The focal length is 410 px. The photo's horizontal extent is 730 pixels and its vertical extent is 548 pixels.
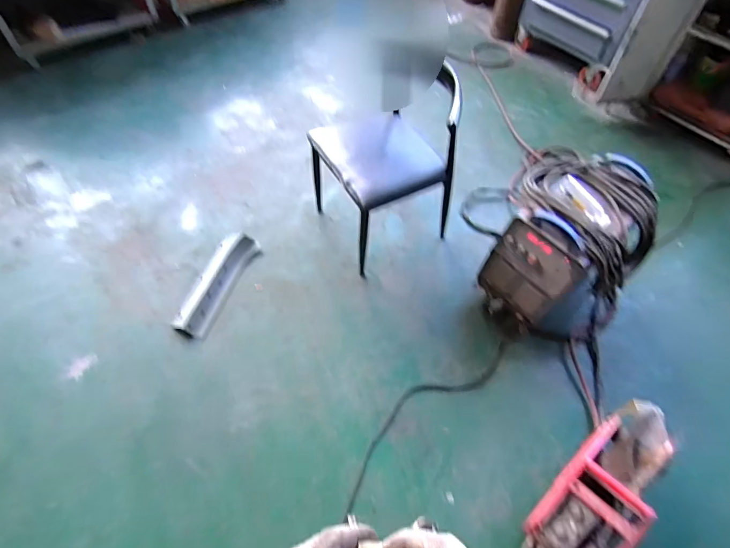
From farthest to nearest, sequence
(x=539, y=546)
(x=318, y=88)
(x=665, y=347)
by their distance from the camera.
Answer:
(x=318, y=88) → (x=665, y=347) → (x=539, y=546)

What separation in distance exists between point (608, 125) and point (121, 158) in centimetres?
276.9

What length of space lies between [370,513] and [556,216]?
1.130 m

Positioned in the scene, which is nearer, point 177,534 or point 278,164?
point 177,534

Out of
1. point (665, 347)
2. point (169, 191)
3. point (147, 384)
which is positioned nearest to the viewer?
point (147, 384)

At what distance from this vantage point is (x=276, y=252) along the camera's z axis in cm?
183.5

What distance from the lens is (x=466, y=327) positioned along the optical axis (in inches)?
65.07

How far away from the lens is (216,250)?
1.851 m

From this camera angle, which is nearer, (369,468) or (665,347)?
(369,468)

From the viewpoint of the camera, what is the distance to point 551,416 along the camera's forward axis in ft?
4.864

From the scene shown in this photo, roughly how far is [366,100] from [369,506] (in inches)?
89.96

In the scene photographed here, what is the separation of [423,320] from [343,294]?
1.146 ft

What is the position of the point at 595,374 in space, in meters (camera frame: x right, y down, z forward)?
(0.883, 0.382, 1.563)

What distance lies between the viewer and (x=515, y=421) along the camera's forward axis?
147.0 centimetres

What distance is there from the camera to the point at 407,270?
71.24 inches

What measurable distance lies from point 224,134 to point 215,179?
14.40 inches

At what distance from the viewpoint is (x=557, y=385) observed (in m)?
1.531

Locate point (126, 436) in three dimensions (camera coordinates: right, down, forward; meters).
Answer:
(-0.817, 0.555, 1.398)

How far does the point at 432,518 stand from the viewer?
1.289m

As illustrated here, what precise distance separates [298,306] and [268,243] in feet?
1.262

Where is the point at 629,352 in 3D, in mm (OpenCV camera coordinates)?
(1068, 317, 1649)

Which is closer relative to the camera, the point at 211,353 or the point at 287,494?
the point at 287,494

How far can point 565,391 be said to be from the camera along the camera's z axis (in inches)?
60.03
